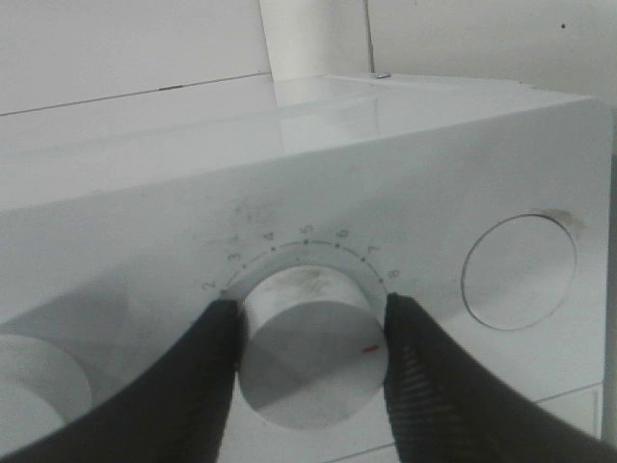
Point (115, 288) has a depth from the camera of 12 cm.
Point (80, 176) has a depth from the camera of 13 cm.
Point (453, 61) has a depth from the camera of 25 cm.
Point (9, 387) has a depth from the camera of 10 cm.
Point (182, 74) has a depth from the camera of 83 cm.
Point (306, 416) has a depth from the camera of 12 cm.
